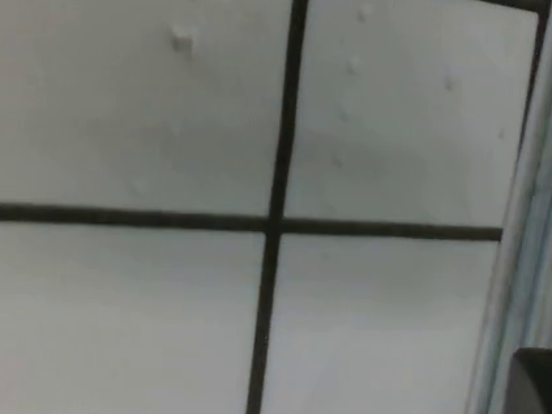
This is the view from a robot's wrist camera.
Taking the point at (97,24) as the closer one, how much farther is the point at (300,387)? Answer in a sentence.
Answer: The depth gap between the point at (97,24) and the farther point at (300,387) is 70 millimetres.
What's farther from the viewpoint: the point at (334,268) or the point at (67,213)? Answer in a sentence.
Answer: Comparing the point at (334,268) with the point at (67,213), the object at greater depth is the point at (334,268).
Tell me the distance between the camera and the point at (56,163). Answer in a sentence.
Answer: The distance between the lens and the point at (56,163) is 299 millimetres.
